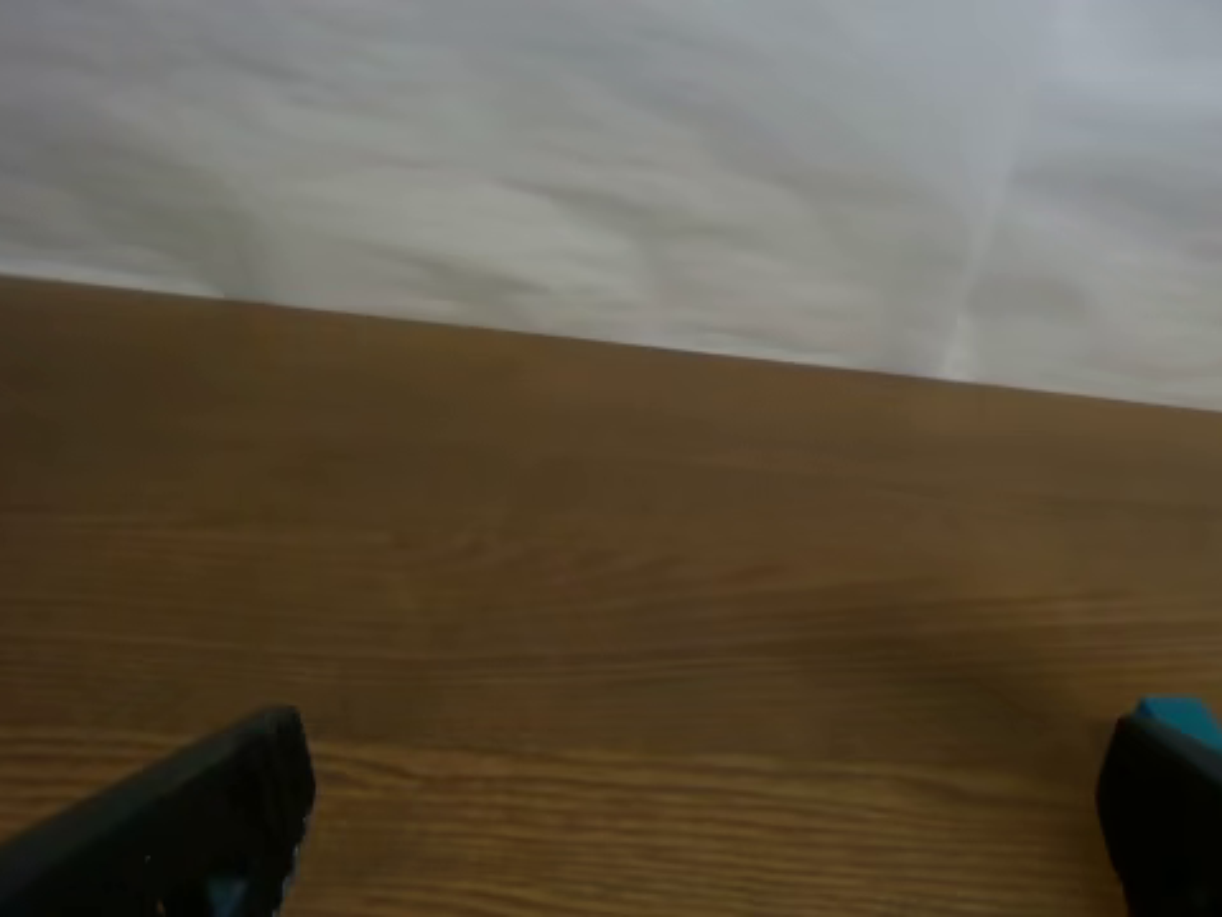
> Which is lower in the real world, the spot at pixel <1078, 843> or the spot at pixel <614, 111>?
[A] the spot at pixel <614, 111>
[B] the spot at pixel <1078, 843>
B
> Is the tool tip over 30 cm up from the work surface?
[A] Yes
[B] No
B
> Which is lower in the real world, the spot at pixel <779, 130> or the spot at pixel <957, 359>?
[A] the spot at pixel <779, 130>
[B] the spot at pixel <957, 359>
B
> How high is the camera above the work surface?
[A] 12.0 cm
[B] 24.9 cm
B
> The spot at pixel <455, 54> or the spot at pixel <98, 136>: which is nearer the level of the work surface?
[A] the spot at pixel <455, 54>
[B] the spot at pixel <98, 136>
B
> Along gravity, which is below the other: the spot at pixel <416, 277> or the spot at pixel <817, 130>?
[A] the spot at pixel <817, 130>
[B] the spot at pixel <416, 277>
B
